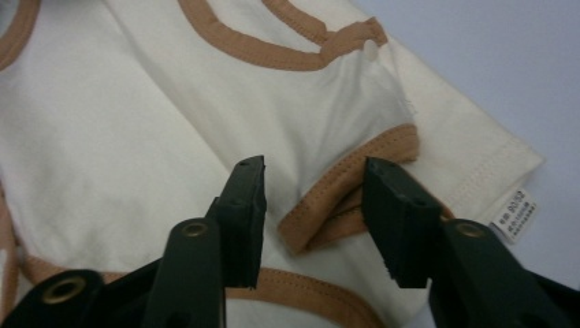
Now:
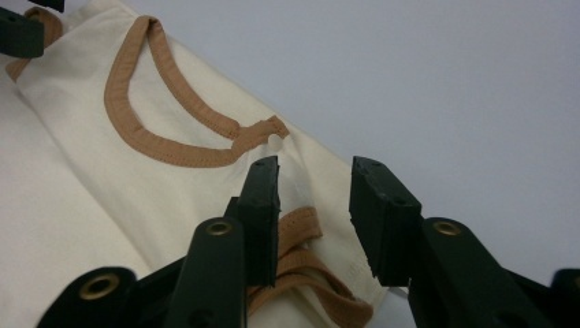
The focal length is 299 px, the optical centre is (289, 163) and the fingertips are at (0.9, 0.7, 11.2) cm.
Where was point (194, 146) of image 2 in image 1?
[278, 46]
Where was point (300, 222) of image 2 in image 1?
[402, 140]
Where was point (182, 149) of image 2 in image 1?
[264, 48]
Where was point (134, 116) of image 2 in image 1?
[208, 7]
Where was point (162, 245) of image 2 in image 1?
[246, 151]
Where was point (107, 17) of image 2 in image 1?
out of view
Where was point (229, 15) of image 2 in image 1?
out of view
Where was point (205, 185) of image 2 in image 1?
[291, 89]
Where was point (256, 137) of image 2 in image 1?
[351, 40]
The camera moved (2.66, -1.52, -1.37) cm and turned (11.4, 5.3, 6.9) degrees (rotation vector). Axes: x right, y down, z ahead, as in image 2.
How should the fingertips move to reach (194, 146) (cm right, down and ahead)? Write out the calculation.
In image 1: (278, 46)
Lens distortion: small
Corrected for the turn = (278, 46) rotated by (-11.4, -5.3, -6.9) degrees = (242, 113)
Parallax in x = 242 − 194 = 48 px
Pixels from centre = 242 − 289 = -47 px
Depth = (focal length × move right − pixels from centre × move ahead) / parallax = (299 × 2.66 − (-47) × (-1.37)) / 48 = (795.34 − 64.39) / 48 = 730.95 / 48 = 15.2 cm
Right of the camera = (x − centre x) × depth / focal length = (194 − 289) × 15.2 / 299 = -4.8 cm
Down from the camera = (y − centre y) × depth / focal length = (146 − 163) × 15.2 / 299 = -0.9 cm
From the fingertips = (right, down, depth) − fingertips = (-4.8, -0.9, 15.2) − (0.9, 0.7, 11.2) = (-5.7, -1.6, 4.0) cm
Between the fingers? no
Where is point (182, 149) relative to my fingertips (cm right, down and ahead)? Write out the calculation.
In image 1: (264, 48)
Lens distortion: small
Corrected for the turn = (264, 48) rotated by (-11.4, -5.3, -6.9) degrees = (228, 116)
Parallax in x = 228 − 182 = 46 px
Pixels from centre = 228 − 289 = -61 px
Depth = (focal length × move right − pixels from centre × move ahead) / parallax = (299 × 2.66 − (-61) × (-1.37)) / 46 = (795.34 − 83.57) / 46 = 711.77 / 46 = 15.5 cm
Right of the camera = (x − centre x) × depth / focal length = (182 − 289) × 15.5 / 299 = -5.5 cm
Down from the camera = (y − centre y) × depth / focal length = (149 − 163) × 15.5 / 299 = -0.7 cm
From the fingertips = (right, down, depth) − fingertips = (-5.5, -0.7, 15.5) − (0.9, 0.7, 11.2) = (-6.4, -1.4, 4.3) cm
Between the fingers? no
